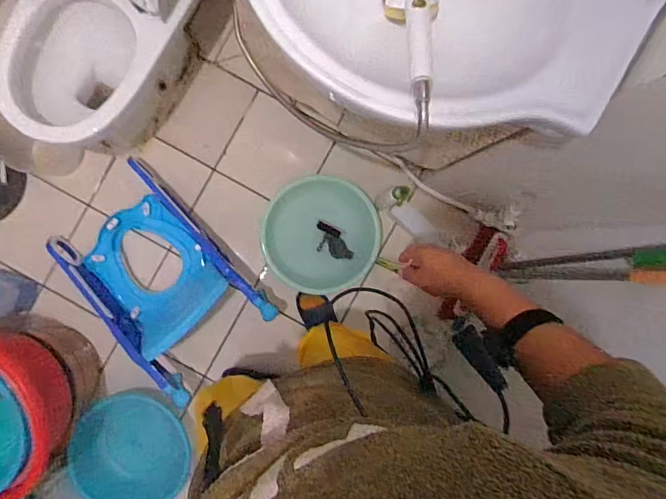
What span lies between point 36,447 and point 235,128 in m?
1.140

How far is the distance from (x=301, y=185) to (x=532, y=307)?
100.2 cm

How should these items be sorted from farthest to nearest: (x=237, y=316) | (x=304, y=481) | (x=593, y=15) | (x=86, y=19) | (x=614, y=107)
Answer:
1. (x=237, y=316)
2. (x=86, y=19)
3. (x=614, y=107)
4. (x=593, y=15)
5. (x=304, y=481)

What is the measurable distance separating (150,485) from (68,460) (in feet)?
0.871

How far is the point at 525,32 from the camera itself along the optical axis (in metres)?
0.720

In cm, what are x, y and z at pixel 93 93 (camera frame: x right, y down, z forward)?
(-73.7, -48.0, 126.2)

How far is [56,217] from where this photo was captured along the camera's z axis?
1.482 m

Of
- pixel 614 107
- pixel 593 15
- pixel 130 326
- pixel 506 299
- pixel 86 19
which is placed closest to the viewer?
pixel 506 299

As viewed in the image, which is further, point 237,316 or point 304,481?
point 237,316

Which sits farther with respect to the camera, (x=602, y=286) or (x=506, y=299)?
(x=602, y=286)

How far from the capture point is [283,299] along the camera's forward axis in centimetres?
154.0

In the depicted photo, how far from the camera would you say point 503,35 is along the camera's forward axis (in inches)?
29.15

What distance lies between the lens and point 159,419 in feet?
4.769

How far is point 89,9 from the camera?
1.144 meters

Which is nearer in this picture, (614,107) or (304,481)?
(304,481)

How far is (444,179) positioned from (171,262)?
963 mm

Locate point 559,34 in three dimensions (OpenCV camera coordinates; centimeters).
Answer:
(32.3, -31.4, 69.4)

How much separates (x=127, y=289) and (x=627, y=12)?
1.408 m

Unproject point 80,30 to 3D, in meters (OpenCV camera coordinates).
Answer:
(-0.722, -0.625, 1.163)

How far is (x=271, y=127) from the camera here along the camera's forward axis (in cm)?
154.8

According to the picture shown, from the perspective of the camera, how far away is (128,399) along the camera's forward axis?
56.52 inches

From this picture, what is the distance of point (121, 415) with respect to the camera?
4.623 ft

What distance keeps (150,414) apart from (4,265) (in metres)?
0.782
